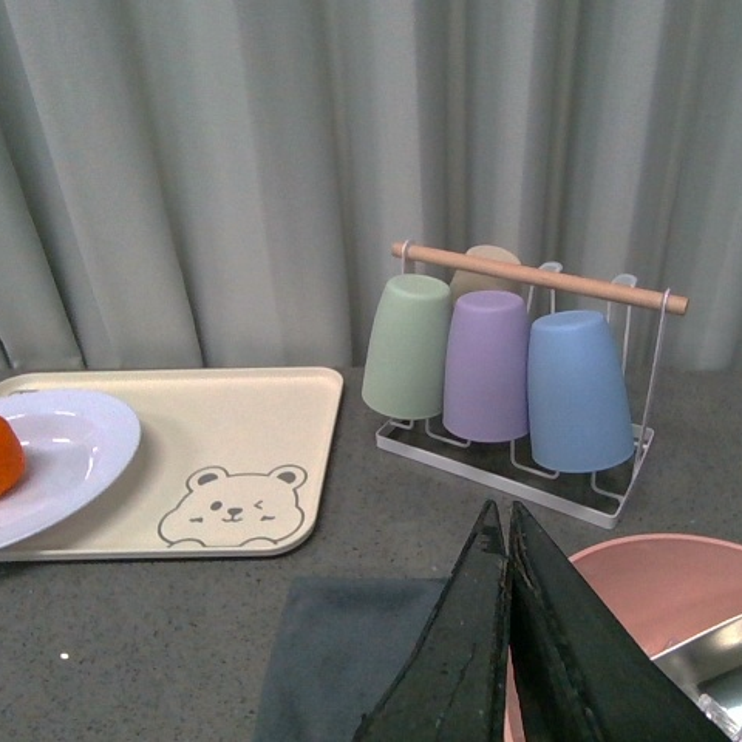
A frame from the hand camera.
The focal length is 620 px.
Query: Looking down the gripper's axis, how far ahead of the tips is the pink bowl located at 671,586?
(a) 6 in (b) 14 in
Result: a
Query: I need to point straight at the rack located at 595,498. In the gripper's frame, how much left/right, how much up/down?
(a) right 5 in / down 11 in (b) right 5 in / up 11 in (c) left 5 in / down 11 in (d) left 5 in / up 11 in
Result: a
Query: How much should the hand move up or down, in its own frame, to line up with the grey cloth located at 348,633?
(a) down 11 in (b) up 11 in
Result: a
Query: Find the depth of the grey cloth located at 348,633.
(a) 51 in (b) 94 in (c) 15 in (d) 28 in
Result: c
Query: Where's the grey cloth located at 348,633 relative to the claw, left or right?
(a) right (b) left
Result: b
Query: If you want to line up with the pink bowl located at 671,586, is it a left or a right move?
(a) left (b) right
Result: b
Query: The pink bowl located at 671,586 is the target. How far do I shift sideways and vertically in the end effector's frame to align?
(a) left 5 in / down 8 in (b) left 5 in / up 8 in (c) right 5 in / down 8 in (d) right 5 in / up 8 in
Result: c
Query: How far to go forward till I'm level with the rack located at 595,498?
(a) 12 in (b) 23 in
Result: a
